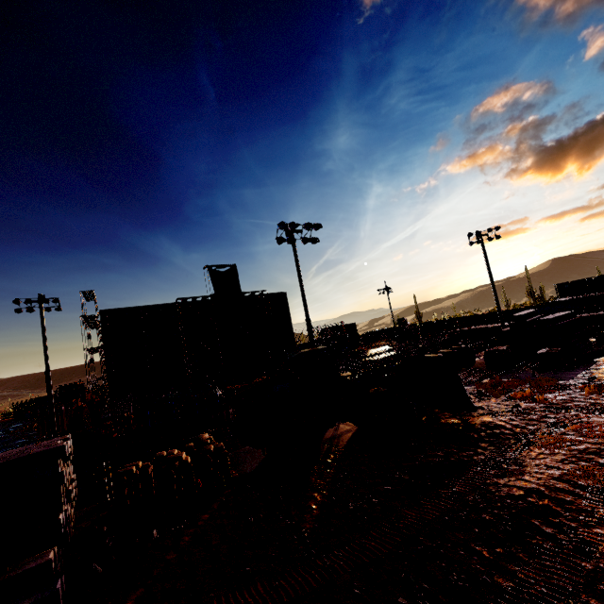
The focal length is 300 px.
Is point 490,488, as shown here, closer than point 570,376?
Yes

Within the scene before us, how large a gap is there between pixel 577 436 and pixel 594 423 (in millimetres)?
1442

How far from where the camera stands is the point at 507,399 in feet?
47.6

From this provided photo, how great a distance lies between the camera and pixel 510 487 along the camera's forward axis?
785 centimetres

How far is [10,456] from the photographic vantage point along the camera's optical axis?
913 cm

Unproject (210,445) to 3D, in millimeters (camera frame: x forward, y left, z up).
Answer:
(11867, 3579, -5655)

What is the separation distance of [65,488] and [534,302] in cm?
7278

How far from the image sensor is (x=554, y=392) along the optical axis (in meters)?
14.6

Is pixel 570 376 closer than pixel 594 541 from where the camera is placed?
No

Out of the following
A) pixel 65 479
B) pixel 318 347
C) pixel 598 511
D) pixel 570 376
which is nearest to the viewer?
pixel 598 511

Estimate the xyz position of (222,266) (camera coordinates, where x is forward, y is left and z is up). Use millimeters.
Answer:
(41594, 10983, 4874)

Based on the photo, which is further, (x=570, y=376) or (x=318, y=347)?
(x=570, y=376)

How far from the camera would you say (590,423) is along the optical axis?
10.7 m

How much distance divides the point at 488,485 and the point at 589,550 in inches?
102

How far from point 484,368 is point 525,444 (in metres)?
13.5

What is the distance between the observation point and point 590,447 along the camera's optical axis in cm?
900

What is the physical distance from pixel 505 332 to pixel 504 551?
20.5m

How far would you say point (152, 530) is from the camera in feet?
28.6

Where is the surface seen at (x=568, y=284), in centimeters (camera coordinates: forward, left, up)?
(4947, -4367, 286)

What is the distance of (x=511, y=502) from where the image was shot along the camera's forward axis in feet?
23.8

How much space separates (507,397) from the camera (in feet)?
48.6

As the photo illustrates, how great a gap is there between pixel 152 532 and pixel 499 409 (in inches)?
560

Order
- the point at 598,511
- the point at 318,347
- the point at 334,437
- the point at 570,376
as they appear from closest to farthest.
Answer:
the point at 598,511 → the point at 318,347 → the point at 334,437 → the point at 570,376
